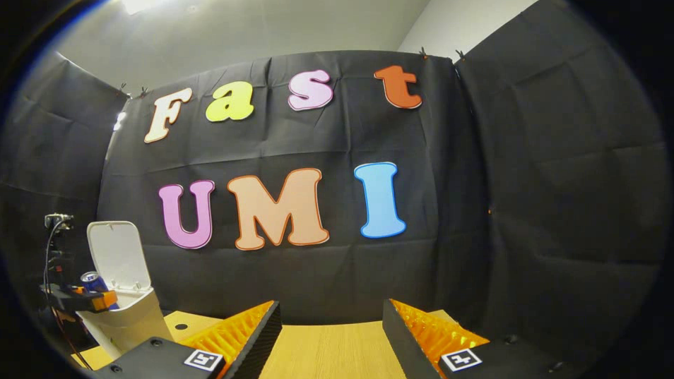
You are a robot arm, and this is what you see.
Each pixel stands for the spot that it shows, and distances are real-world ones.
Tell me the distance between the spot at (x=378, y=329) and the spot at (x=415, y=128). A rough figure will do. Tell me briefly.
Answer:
88 cm or so.
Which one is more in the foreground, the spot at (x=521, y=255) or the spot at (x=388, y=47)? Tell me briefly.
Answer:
The spot at (x=521, y=255), by the look of it.
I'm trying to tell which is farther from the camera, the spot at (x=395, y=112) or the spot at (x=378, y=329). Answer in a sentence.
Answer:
My answer is the spot at (x=395, y=112).
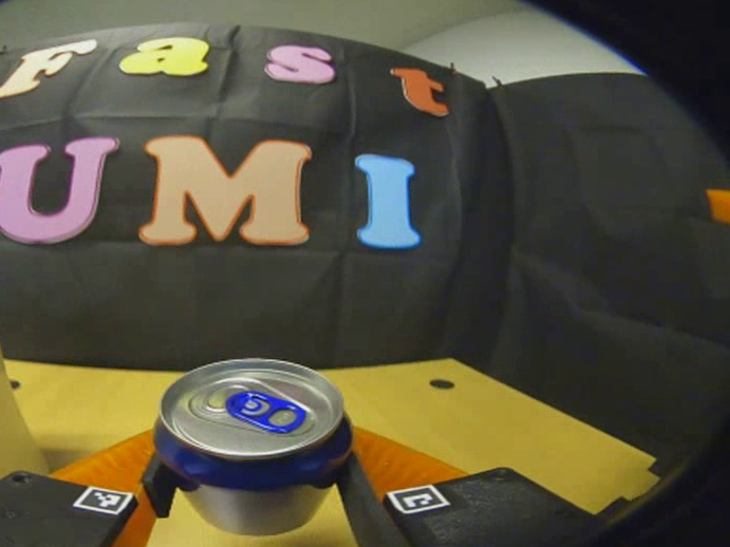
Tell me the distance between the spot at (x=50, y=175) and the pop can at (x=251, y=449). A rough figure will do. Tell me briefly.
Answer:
76 cm or so.
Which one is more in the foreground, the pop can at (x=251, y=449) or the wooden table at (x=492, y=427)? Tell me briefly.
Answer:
The pop can, by the look of it.
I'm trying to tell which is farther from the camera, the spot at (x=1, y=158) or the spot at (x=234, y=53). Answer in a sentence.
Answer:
My answer is the spot at (x=234, y=53).
